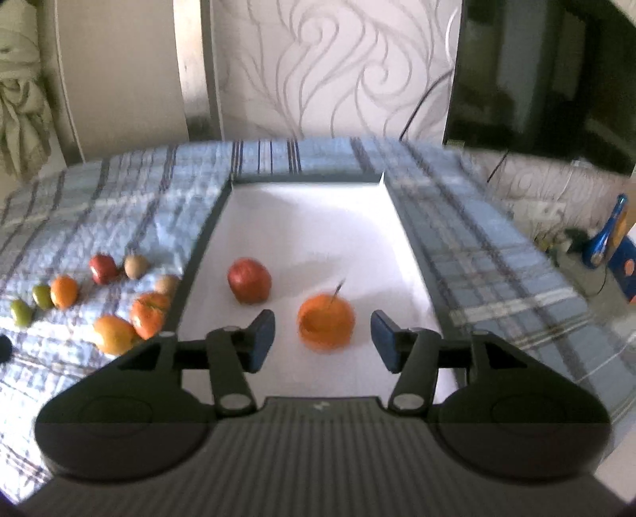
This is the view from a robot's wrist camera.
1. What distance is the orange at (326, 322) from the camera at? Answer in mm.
Depth: 177 mm.
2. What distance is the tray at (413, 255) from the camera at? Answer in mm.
Depth: 224 mm.
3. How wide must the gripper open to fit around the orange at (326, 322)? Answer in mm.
Approximately 37 mm.
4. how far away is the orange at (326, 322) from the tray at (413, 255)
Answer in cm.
It's about 9.3 cm.
